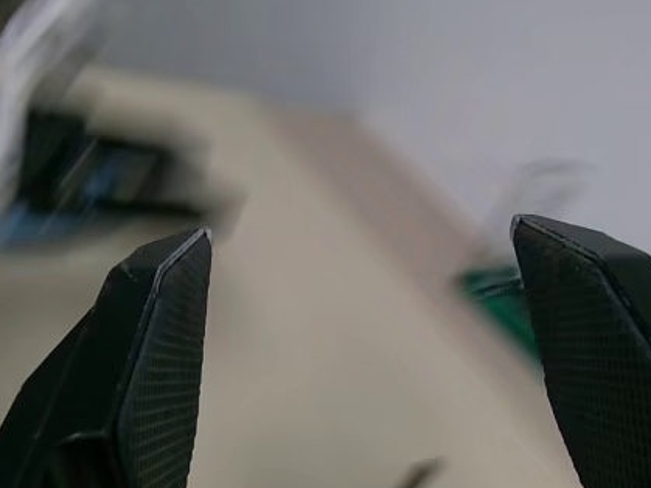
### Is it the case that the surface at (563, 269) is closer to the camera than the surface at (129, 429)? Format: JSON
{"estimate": false}

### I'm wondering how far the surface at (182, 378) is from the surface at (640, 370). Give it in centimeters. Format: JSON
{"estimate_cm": 5.5}

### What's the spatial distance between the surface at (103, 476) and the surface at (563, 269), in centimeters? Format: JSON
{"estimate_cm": 6.2}

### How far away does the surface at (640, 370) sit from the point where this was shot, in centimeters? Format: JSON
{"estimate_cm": 6.7}

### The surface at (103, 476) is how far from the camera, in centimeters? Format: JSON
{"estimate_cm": 6.1}

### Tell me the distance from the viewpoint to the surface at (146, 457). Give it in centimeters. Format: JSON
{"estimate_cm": 6.8}

